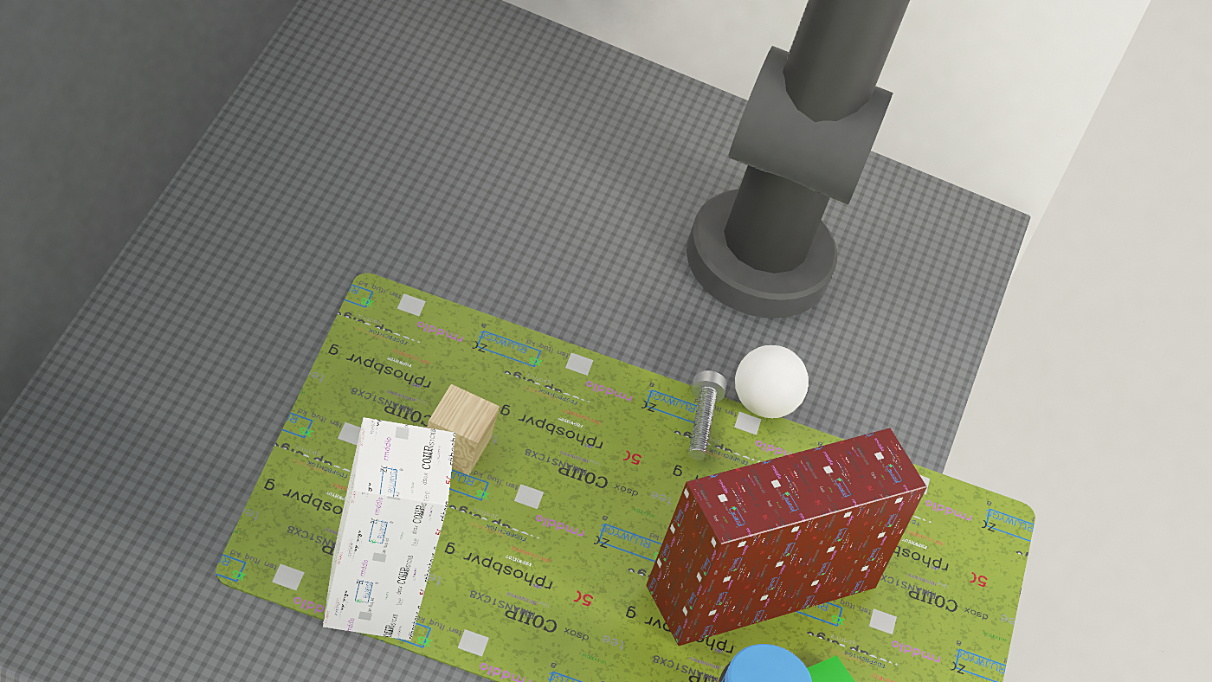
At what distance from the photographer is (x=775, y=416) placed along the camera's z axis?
2.280m

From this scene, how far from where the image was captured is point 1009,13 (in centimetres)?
238.7

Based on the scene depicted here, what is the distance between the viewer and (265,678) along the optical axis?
202.4 centimetres

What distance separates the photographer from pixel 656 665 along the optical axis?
2.108 metres

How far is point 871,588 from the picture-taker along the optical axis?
7.229ft

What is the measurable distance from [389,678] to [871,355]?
1.985 ft

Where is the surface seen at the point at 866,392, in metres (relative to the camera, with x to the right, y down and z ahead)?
(0.244, 0.048, 2.353)

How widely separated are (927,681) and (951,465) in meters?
1.038

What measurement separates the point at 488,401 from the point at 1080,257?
4.712ft

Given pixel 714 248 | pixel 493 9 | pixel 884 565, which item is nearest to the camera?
pixel 884 565

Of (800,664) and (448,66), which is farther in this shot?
(448,66)

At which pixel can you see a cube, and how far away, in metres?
[467,425], 2.168 metres

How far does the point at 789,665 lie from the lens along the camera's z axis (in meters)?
2.016

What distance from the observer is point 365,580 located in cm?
200.9

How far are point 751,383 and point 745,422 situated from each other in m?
0.049

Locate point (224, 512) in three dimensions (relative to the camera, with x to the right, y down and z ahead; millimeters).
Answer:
(-322, 145, 2118)

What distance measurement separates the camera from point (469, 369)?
227.0 centimetres

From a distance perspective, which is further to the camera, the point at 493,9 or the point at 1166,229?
the point at 1166,229
